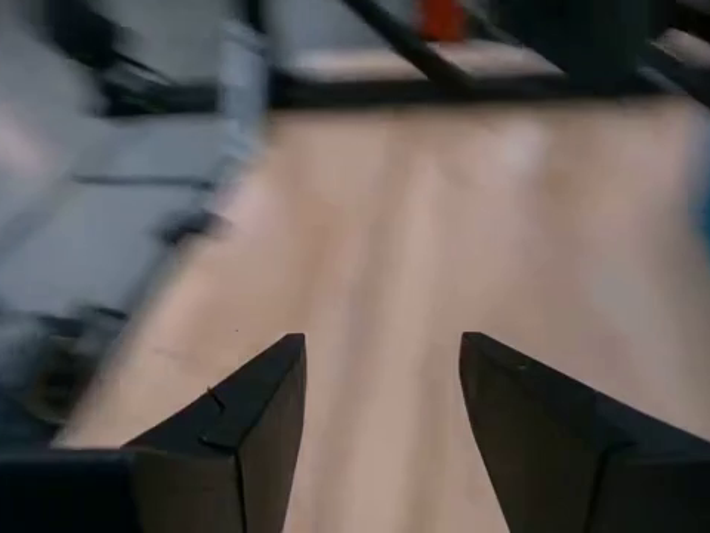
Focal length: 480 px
How far off is point (170, 283) from whoever took this picture? 38.8 cm.
Tell me the distance between point (170, 283) and point (219, 225). 7.7 cm.
depth of point (373, 286) 36.0 cm.
delta depth point (302, 80) vs point (576, 390)? 53.7 cm.
Is the separation between point (219, 225) and the camera under 20 cm? (Y/N) N.
Given point (364, 351) and point (447, 178), return the one farther from the camera. Point (447, 178).
